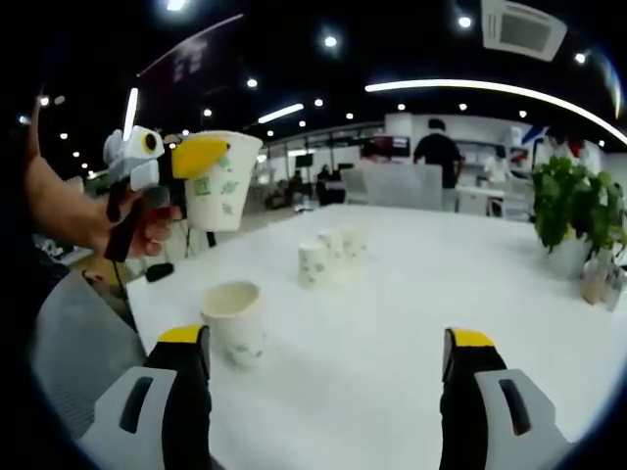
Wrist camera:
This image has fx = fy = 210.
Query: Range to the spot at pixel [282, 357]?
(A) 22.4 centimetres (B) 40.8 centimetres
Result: (A)
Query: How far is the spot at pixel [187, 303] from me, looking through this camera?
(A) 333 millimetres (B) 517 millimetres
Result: (A)
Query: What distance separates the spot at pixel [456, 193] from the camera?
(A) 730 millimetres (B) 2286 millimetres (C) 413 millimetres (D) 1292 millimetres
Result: (B)
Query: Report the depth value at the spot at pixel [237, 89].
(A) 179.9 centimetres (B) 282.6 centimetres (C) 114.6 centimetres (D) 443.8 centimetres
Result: (B)
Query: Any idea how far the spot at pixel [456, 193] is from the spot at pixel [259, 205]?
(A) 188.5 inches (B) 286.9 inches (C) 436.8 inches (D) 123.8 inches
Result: (A)
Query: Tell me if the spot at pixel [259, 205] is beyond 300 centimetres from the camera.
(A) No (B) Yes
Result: (B)
